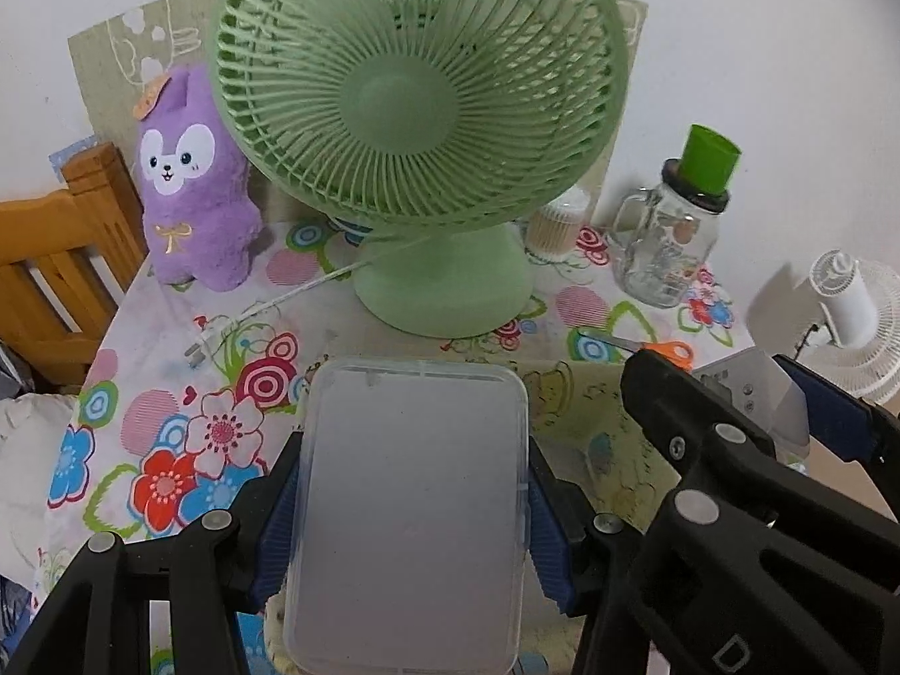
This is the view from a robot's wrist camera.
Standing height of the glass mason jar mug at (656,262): 11.6 centimetres
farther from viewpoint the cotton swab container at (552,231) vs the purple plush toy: The cotton swab container
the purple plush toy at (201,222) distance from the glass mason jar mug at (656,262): 42.8 centimetres
